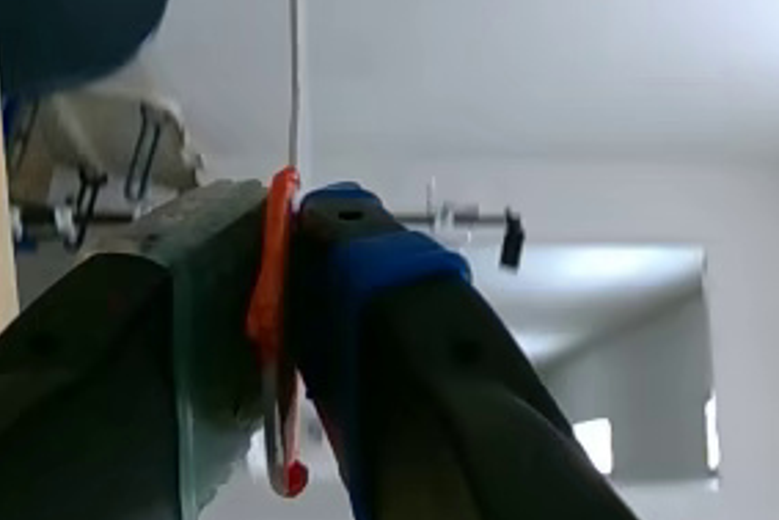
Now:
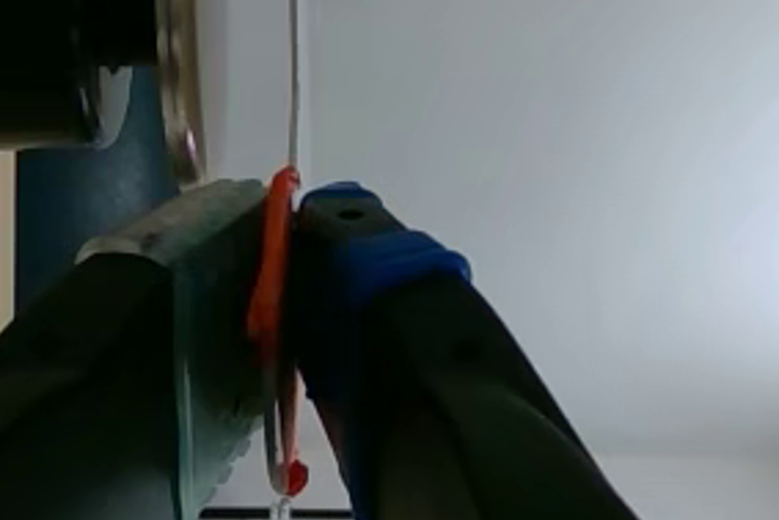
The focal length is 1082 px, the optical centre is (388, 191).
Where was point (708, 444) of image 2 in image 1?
[702, 156]
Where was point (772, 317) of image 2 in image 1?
[777, 30]
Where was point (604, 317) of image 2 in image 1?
[606, 28]
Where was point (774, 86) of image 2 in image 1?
out of view
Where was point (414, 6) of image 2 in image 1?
out of view
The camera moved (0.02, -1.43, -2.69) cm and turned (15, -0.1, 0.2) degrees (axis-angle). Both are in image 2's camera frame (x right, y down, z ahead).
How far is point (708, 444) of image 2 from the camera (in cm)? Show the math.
In image 1: (702, 156)
Lens distortion: small
With the camera's turn undone = (702, 156) rotated by (-15, 0.1, -0.2) degrees = (713, 443)
Shift in x = 713 - 708 = 5 px, too small to triangulate
Depth ~ 242.3 cm
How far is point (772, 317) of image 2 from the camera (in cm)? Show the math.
In image 1: (777, 30)
Lens distortion: small
With the camera's turn undone = (777, 30) rotated by (-15, 0.1, -0.2) degrees = (777, 314)
Shift in x = 777 - 772 = 5 px, too small to triangulate
Depth ~ 190.3 cm
